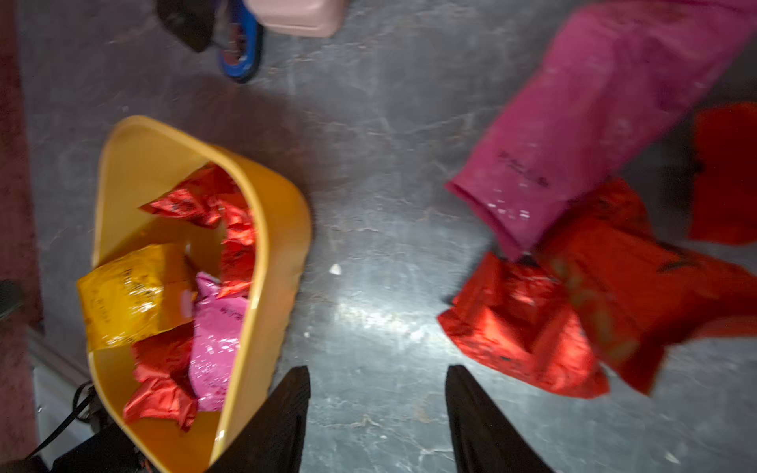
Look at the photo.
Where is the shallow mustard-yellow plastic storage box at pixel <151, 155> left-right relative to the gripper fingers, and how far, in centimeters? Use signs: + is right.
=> -17.7
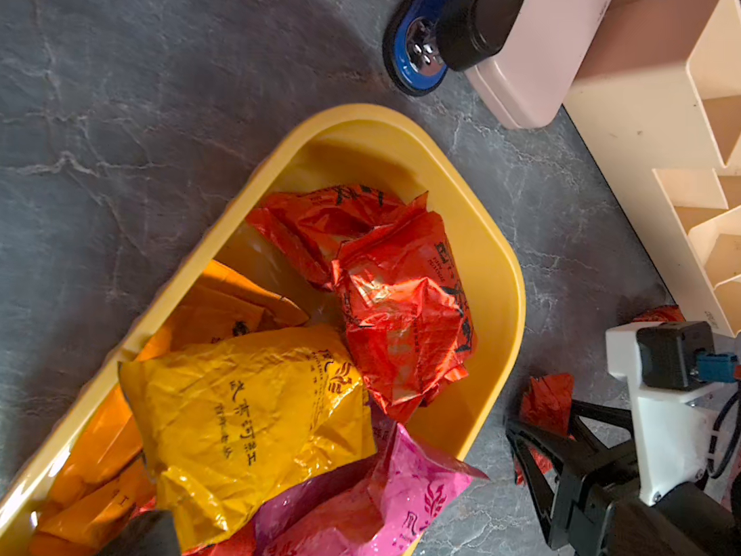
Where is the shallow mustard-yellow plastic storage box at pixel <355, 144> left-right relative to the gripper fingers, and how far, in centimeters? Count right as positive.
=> -1.7
